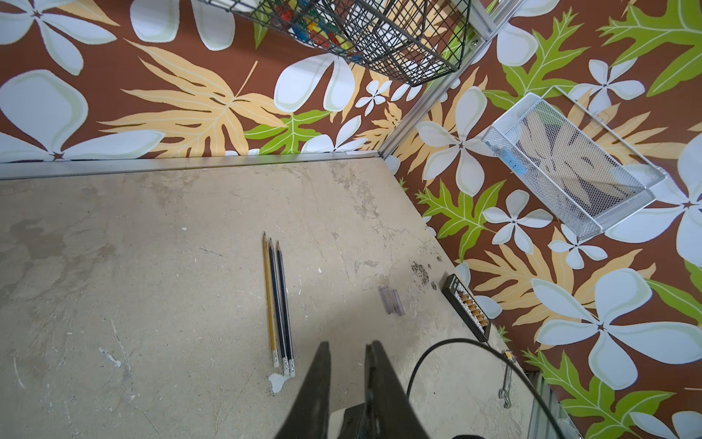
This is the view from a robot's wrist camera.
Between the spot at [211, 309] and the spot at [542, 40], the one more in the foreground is the spot at [211, 309].
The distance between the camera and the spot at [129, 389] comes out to 24 cm.
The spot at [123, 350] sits 25 cm from the camera.
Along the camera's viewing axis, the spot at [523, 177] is 51 cm out.
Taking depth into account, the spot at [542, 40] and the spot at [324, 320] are 71 cm apart.
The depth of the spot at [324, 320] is 39 cm.
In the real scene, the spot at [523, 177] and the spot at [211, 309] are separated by 60 cm, point to point.
